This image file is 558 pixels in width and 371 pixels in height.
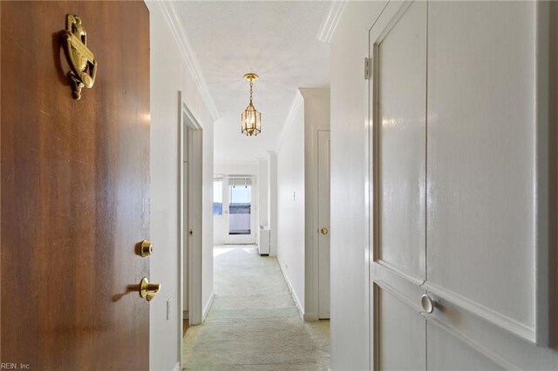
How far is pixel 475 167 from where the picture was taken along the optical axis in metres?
0.73

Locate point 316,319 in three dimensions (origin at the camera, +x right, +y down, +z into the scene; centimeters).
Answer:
(39, 142, 323)

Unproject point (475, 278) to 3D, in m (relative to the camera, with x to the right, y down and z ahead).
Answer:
(0.47, 0.22, 0.73)

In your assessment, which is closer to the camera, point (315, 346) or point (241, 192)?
point (315, 346)

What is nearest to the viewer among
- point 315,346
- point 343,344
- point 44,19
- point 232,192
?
point 44,19

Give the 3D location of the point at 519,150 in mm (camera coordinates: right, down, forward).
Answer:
(473, -70, 601)

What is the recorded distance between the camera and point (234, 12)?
186 cm

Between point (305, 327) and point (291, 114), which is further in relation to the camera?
point (291, 114)

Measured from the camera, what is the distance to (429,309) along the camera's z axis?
0.89 meters

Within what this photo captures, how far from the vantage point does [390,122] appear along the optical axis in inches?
47.1

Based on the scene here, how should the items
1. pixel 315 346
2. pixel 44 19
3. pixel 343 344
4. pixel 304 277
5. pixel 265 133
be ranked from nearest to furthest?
1. pixel 44 19
2. pixel 343 344
3. pixel 315 346
4. pixel 304 277
5. pixel 265 133

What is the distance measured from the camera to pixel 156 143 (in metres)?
1.76

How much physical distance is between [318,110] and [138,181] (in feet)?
8.45

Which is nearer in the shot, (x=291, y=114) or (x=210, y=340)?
(x=210, y=340)

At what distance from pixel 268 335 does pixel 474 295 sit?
8.14 ft

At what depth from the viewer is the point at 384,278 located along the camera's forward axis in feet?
3.98

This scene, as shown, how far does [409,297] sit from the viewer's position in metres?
1.04

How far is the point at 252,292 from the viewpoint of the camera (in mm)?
4227

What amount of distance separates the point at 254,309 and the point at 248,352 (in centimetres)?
99

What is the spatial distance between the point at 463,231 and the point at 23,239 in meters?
0.95

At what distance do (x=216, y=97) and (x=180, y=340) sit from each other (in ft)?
8.13

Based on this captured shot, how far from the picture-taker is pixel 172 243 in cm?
209

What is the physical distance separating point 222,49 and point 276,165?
4773mm
